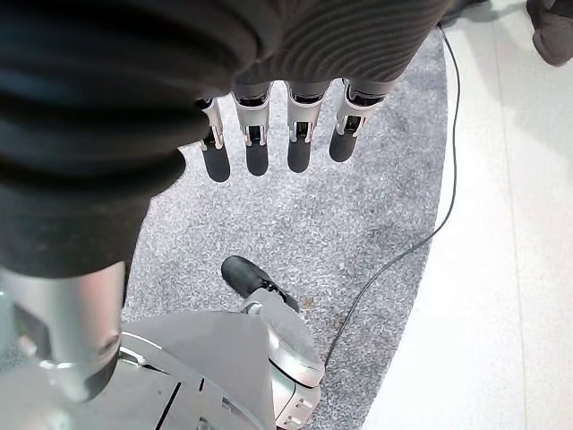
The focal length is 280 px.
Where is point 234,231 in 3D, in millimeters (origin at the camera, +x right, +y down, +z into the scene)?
(-93, 1, 653)

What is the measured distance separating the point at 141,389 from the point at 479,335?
2.389 ft

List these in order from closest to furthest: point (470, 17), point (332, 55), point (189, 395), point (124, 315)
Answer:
point (332, 55)
point (189, 395)
point (124, 315)
point (470, 17)

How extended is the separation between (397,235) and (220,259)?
41.7cm

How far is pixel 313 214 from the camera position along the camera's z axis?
2.216 ft

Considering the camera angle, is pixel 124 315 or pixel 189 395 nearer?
pixel 189 395

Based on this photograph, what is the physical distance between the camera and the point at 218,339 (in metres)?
0.19

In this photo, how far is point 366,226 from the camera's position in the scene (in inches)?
26.55

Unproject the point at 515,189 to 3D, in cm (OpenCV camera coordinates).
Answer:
(62.2, -11.0, 74.1)

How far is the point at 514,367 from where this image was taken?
1.994 ft

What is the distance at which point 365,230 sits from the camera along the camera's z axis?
2.202 ft

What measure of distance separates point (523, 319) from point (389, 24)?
0.81 metres

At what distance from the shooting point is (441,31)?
2.909 feet

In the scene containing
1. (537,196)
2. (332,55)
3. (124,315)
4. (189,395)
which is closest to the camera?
(332,55)

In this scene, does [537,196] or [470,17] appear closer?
[537,196]

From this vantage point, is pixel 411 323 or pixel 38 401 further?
pixel 411 323

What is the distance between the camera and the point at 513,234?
0.70 meters

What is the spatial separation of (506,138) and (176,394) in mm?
1009

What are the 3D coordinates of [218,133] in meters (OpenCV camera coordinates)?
(-0.031, -0.053, 0.154)

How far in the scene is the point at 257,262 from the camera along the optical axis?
0.64 metres

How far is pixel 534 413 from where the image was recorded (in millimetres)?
583

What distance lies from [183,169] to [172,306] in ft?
1.97

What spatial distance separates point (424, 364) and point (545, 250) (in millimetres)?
427
